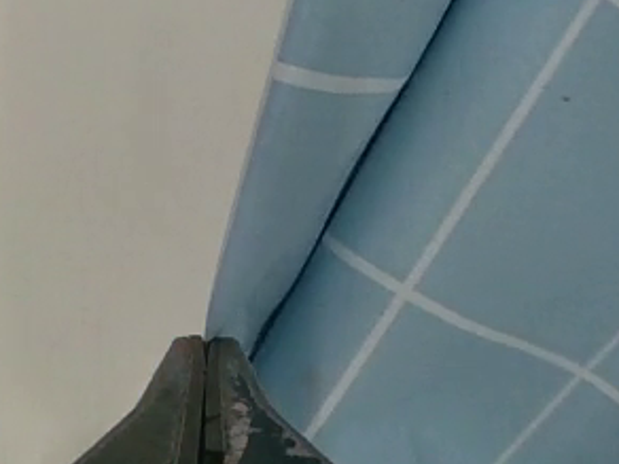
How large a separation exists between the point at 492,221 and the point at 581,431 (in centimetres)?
8.8

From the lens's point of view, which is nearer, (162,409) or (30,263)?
(162,409)

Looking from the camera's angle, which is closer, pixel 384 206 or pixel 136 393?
pixel 384 206

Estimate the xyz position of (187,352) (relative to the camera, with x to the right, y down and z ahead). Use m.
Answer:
(-0.020, 0.020, 0.134)

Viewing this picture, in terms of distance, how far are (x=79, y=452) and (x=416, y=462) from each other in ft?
0.563

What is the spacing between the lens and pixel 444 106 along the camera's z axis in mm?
210

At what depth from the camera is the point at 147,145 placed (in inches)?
13.71

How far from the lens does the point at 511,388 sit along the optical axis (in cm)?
25.2

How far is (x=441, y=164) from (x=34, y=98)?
21.8 centimetres

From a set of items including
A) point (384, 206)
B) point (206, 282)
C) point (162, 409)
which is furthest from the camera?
point (206, 282)

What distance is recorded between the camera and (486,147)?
21.5cm

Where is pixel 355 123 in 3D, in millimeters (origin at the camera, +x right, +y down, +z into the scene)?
(10, -25, 192)

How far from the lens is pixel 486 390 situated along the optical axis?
0.809 ft

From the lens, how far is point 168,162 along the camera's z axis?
0.346 meters

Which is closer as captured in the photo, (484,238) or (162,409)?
(162,409)

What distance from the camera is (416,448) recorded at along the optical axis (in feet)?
0.784

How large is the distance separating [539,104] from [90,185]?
0.204 metres

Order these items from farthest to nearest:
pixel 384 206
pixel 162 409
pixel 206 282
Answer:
pixel 206 282
pixel 384 206
pixel 162 409

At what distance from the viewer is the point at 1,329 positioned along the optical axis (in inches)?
14.06

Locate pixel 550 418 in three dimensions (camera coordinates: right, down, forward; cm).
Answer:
(7.3, 5.8, 26.2)

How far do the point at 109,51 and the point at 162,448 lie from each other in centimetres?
28.9

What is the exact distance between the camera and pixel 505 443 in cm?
25.7
